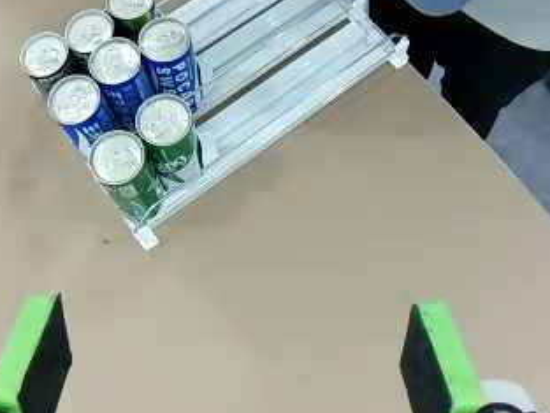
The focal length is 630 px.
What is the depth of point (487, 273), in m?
0.636
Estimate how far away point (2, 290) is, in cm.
66.1
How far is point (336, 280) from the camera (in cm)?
64.5
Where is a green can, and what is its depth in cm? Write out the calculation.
Pixel: (166, 125)
Edges: (146, 150), (193, 128)
Apparent span = sqrt((193 - 146)^2 + (150 - 128)^2) = 52 px
True span: about 4.9 cm
Distance = focal length * true span / apparent span = 630 * 4.9 / 52 = 59.4 cm
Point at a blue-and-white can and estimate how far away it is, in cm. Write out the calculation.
Pixel: (115, 64)
Edges: (104, 94), (144, 72)
Apparent span = sqrt((144 - 104)^2 + (94 - 72)^2) = 46 px
True span: about 4.4 cm
Distance = focal length * true span / apparent span = 630 * 4.4 / 46 = 60.3 cm
